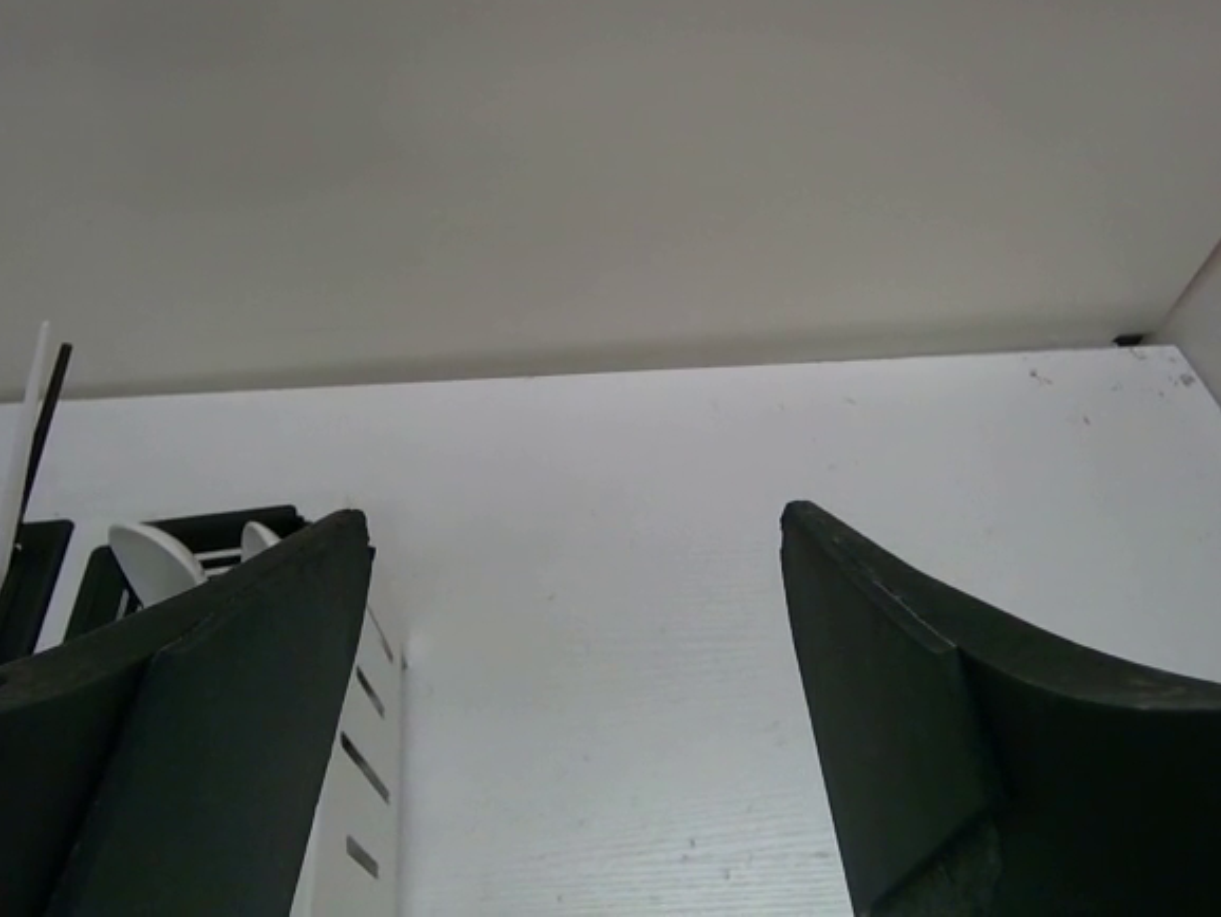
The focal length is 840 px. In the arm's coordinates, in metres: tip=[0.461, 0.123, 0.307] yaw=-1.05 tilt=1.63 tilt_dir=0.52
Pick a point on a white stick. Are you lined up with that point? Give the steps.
White stick: at (5, 531)
Spot straight below the gripper: (600, 913)
Gap right in the image ≈ -0.219 m
Gap up in the image ≈ 0.092 m
Image right, in the arm's axes = (cos(yaw), sin(yaw)) = (cos(-1.05), sin(-1.05)) = (0.498, -0.867)
Image up, in the arm's axes = (-sin(yaw), cos(yaw)) = (0.867, 0.498)
Move = gap right * image right + gap up * image up = -0.219 * (0.498, -0.867) + 0.092 * (0.867, 0.498) = (-0.029, 0.236) m
New position = tip + move = (0.461, 0.123) + (-0.029, 0.236) = (0.432, 0.359) m
Length of the move = sqrt((-0.029)^2 + 0.236^2) = 0.238 m
Lined up (within 0.02 m)? 0.238 >= 0.02, so no
